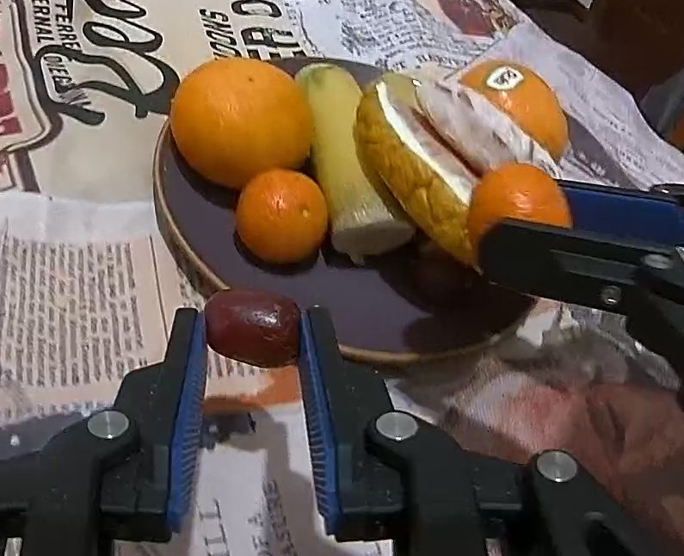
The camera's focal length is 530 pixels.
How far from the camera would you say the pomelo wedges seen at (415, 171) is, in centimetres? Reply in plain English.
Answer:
The camera is 19.1 centimeters from the pomelo wedges seen at (415, 171).
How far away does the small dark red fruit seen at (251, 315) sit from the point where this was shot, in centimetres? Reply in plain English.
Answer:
Around 12.0 centimeters.
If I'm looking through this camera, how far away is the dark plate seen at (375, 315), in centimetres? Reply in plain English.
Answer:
It's roughly 20.9 centimeters from the lens.
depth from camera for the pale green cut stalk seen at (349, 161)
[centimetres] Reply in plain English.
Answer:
Roughly 22.1 centimeters.
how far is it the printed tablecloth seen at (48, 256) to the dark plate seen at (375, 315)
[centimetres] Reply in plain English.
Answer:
Around 13.2 centimeters, point to point.
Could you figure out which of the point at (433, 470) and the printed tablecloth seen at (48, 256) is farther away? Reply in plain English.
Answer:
The printed tablecloth seen at (48, 256), I'd say.
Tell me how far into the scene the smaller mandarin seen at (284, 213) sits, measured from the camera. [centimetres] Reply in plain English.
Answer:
Its depth is about 19.8 centimeters.
